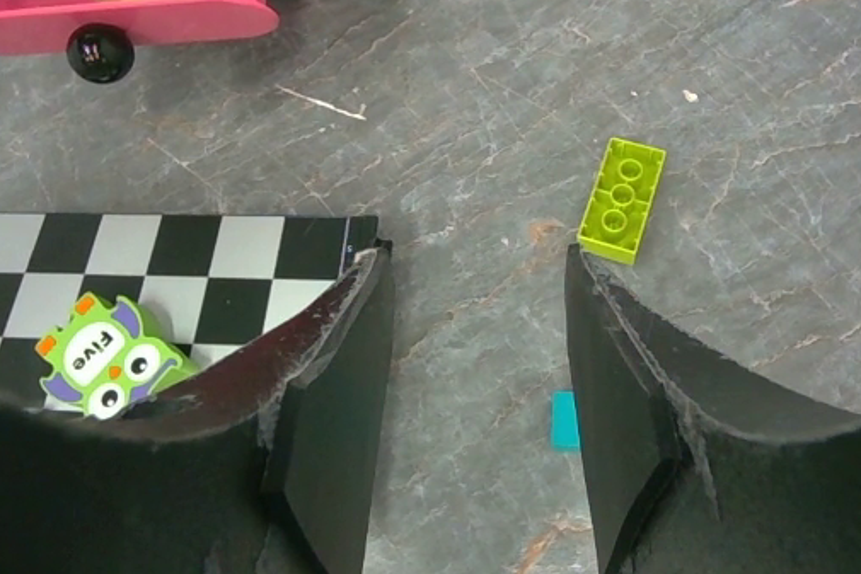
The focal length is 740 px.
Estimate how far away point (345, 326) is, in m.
0.10
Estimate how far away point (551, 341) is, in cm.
38.8
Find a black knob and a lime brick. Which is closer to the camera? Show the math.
Black knob: at (99, 50), depth ≈ 35.8 cm
Lime brick: at (623, 198), depth ≈ 40.7 cm
Depths: 35.8 < 40.7
Closer to the camera: black knob
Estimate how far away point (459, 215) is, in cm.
42.7
